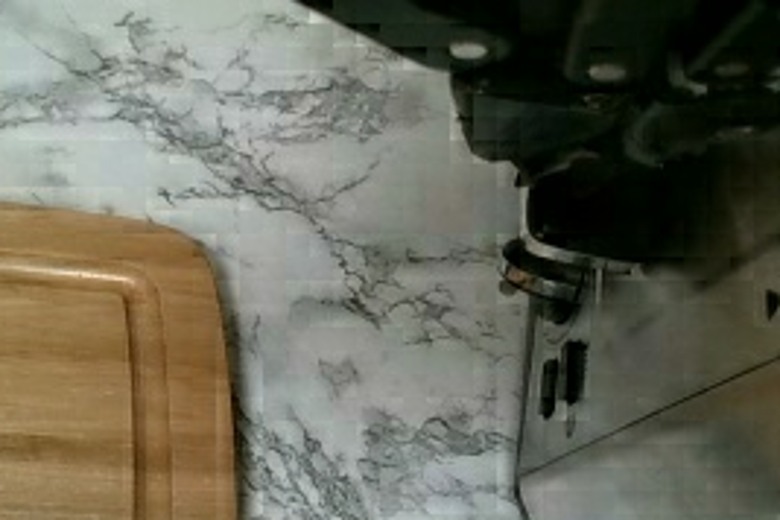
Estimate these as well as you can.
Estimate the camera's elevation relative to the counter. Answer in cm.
26.4 cm.
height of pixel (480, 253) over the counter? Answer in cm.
0.0 cm.
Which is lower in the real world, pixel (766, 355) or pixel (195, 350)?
Pixel (195, 350).
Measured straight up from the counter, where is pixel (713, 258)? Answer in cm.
12.5 cm.
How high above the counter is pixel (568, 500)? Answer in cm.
5.4 cm.
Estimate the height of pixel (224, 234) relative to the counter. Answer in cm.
0.0 cm.
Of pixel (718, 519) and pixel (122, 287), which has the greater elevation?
Pixel (718, 519).
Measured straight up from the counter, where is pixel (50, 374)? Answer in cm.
1.9 cm.
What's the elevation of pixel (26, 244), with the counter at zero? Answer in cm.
1.9 cm.
